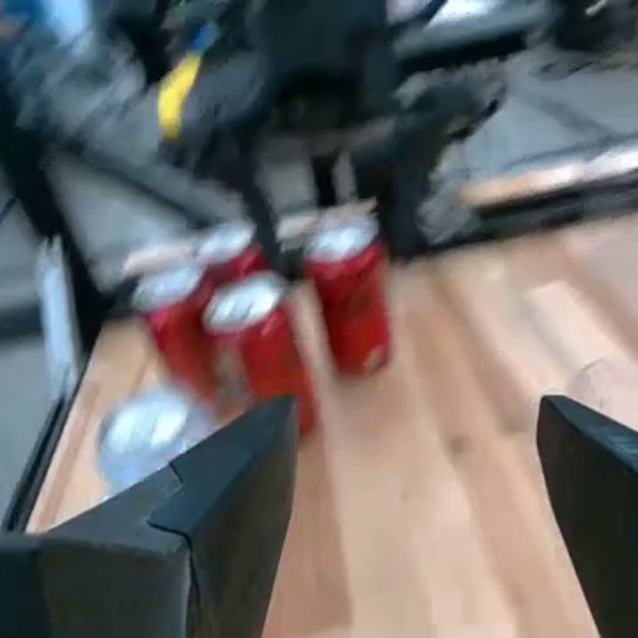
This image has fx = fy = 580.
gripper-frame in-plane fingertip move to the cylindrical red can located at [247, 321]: left 91 mm / down 81 mm
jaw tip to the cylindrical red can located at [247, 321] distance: 298 mm
